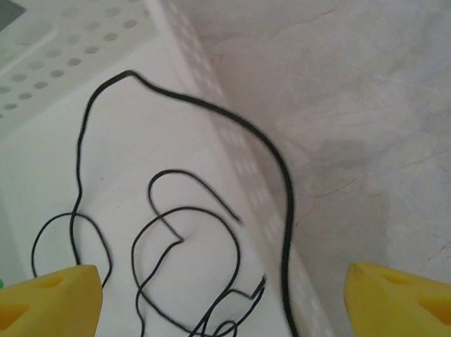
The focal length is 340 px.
Operator: Is the white basket near <97, 20> to the gripper's left or to its right?
Robot: Measured against the claw, the white basket near <97, 20> lies left.
Operator: How much approach distance remains between the fingertips and the white basket near <97, 20>, in millimetres?
Robot: Looking down the gripper's axis, the fingertips are behind the white basket near <97, 20> by 124 millimeters.
